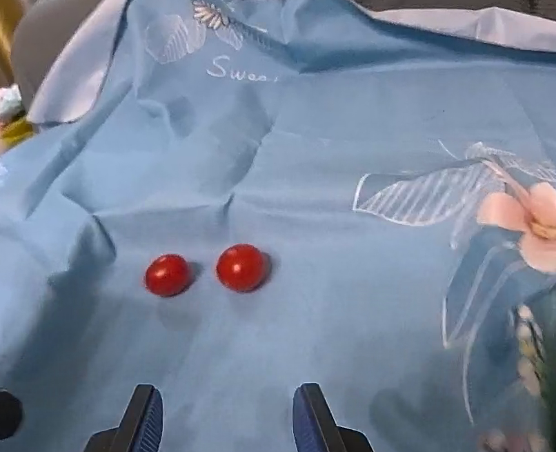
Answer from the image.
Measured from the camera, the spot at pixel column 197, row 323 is 24.7 cm away.
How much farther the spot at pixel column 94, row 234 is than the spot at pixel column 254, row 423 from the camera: 10.1 cm.
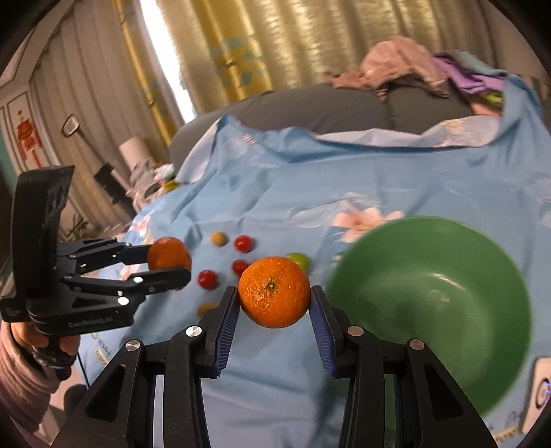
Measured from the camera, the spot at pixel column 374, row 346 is 6.5 cm away.
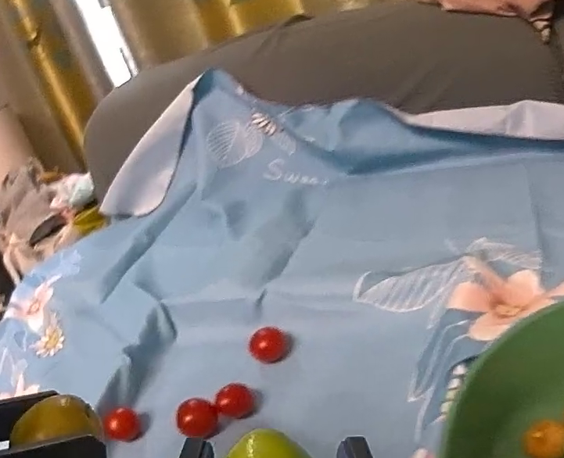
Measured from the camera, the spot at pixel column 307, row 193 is 61.6 cm away.
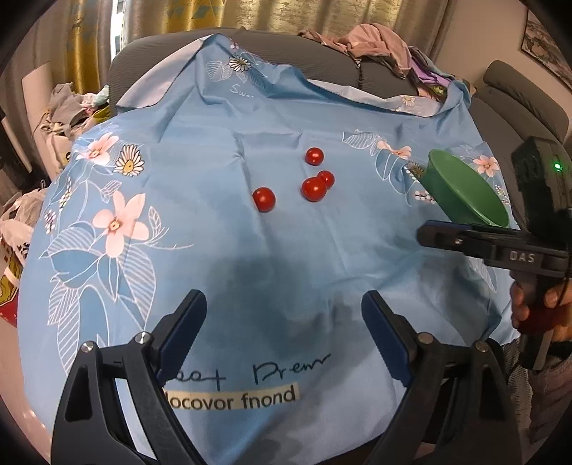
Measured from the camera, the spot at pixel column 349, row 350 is 14.7 cm away.
